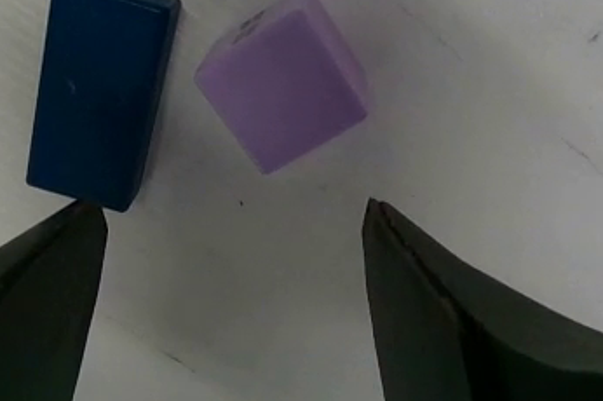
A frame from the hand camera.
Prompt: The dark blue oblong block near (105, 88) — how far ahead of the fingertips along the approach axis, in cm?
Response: Approx. 3.9 centimetres.

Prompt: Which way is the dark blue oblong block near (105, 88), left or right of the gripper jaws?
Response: Left.

